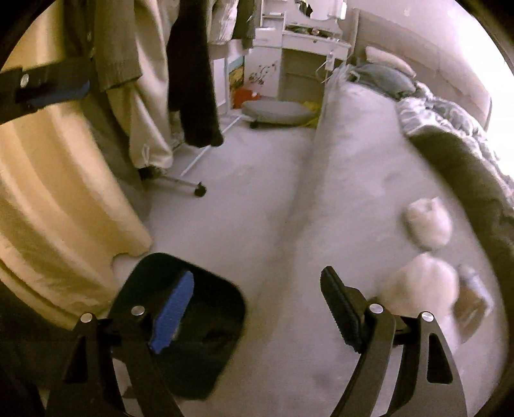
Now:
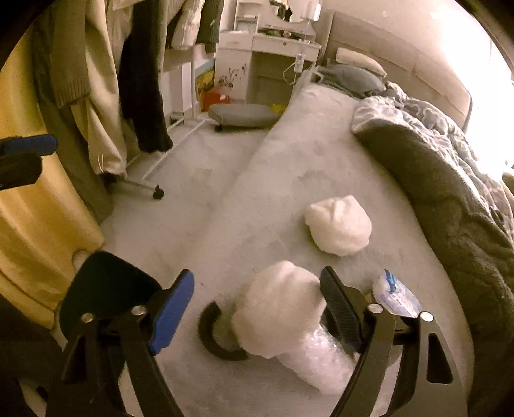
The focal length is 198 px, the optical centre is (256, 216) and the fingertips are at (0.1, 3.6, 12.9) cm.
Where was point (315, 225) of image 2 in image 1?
[419, 223]
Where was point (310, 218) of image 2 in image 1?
[413, 217]
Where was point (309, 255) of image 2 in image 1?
[413, 249]
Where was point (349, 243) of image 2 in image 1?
[442, 238]
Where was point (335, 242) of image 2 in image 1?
[434, 237]
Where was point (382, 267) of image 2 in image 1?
[455, 258]
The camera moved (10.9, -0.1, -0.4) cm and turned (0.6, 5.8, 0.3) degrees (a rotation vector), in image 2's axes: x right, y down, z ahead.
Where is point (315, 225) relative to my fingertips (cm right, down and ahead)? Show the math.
Same point in image 1: (419, 223)
Lens distortion: too large to triangulate
Depth by eye ≈ 19.3 cm
Right of the camera ≈ 5.9 cm
Down from the camera ≈ 0.9 cm
Offset = (right, down, depth) − fingertips = (5.9, 0.9, 19.3) − (0.1, 3.6, 12.9) = (5.8, -2.7, 6.4) cm
Between the fingers? no
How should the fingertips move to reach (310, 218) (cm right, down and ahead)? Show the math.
Same point in image 1: (413, 217)
Lens distortion: too large to triangulate
Depth by eye ≈ 20.0 cm
Right of the camera = (x − centre x) × depth ÷ focal length = (310 − 256) × 20.0 ÷ 198 = 5.5 cm
Down from the camera = (y − centre y) × depth ÷ focal length = (218 − 216) × 20.0 ÷ 198 = 0.2 cm
Offset = (right, down, depth) − fingertips = (5.5, 0.2, 20.0) − (0.1, 3.6, 12.9) = (5.4, -3.4, 7.1) cm
Between the fingers? no
